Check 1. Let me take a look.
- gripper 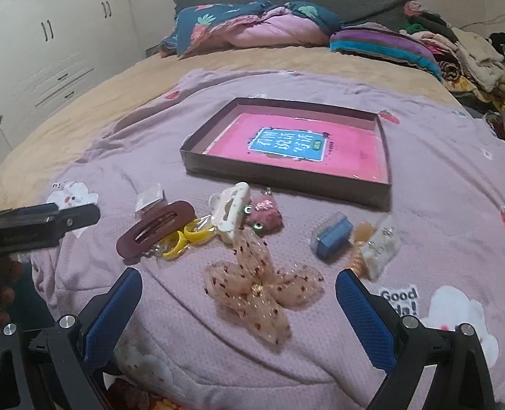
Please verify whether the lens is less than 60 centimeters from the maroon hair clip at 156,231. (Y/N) Y
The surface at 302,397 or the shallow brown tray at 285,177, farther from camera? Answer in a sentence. Comparing the surface at 302,397 with the shallow brown tray at 285,177, the object at greater depth is the shallow brown tray at 285,177.
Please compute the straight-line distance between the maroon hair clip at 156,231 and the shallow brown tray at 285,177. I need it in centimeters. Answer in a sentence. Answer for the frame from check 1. As the crow flies, the maroon hair clip at 156,231 to the shallow brown tray at 285,177 is 17.3 centimeters.
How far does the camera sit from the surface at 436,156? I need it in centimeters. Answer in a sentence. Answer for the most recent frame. The estimated depth of the surface at 436,156 from the camera is 34.1 centimeters.
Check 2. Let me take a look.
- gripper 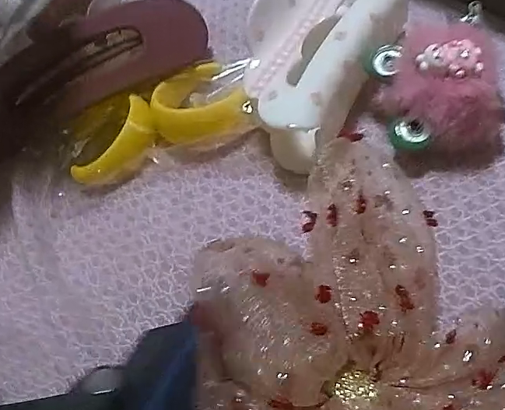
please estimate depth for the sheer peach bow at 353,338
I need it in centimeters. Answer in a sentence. From where the picture was taken, the sheer peach bow at 353,338 is about 10.0 centimeters away.
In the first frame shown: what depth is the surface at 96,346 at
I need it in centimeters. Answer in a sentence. The depth of the surface at 96,346 is 6.1 centimeters.
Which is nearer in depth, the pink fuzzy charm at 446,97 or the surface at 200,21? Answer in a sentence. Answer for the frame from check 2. Of the pink fuzzy charm at 446,97 and the surface at 200,21, nearest the camera position is the pink fuzzy charm at 446,97.
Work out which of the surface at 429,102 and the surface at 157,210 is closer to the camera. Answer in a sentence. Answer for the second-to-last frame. For the surface at 429,102 versus the surface at 157,210, closer to the camera is the surface at 157,210.
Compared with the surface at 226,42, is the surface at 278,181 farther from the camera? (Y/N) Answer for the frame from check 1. N
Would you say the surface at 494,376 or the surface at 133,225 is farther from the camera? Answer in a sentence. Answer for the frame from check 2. Comparing the surface at 133,225 and the surface at 494,376, the more distant object is the surface at 133,225.
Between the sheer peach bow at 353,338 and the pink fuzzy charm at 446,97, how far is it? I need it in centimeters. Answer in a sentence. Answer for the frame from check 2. Measured point to point, the pink fuzzy charm at 446,97 and the sheer peach bow at 353,338 are 6.9 centimeters apart.
